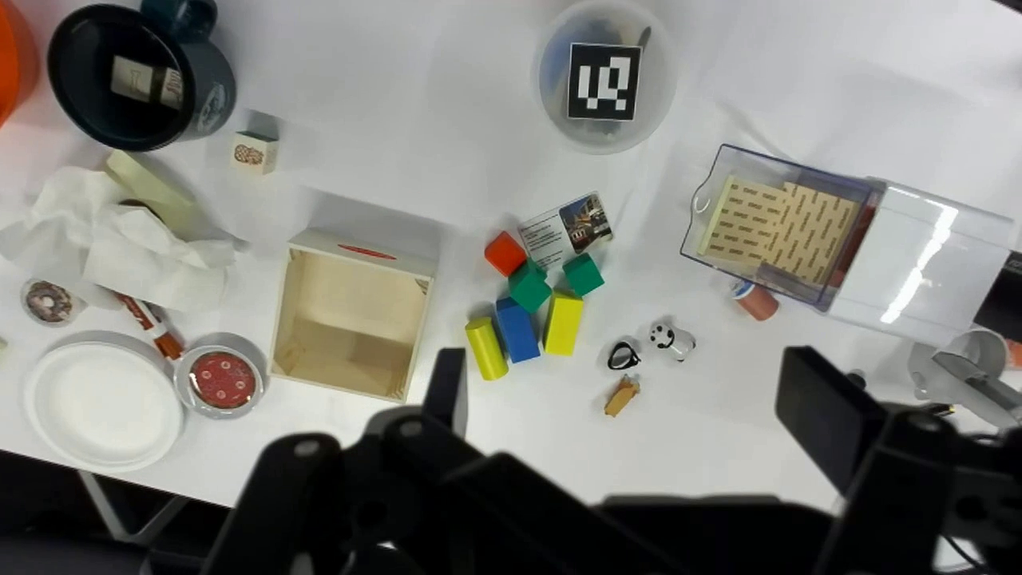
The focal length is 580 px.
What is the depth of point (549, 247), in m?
0.586
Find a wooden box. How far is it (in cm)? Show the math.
Location: (356, 284)
Edge pixels: (280, 299), (421, 331)
Size in pixels = √((421 - 280)² + (331 - 299)²) = 145 px
True size ≈ 14.0 cm
Depth = focal length × true size / size in pixels = 580 × 14.0 / 145 = 56.0 cm
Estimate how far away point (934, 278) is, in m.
0.468
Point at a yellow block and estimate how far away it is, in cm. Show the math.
Location: (565, 304)
Edge pixels: (558, 354), (568, 295)
Size in pixels = √((568 - 558)² + (354 - 295)²) = 60 px
True size ≈ 6.2 cm
Depth = focal length × true size / size in pixels = 580 × 6.2 / 60 = 59.9 cm
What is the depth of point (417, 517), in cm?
11.7
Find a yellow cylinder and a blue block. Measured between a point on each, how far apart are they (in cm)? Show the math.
Yellow cylinder: at (481, 332), depth ≈ 57.7 cm
Blue block: at (512, 316), depth ≈ 57.2 cm
Difference in the image plane ≈ 3.5 cm
Depth difference = 57.7 - 57.2 = 0.5 cm
Straight-line distance = √(difference in the image plane² + depth difference²) = √(3.5² + 0.5²) = 3.5 cm
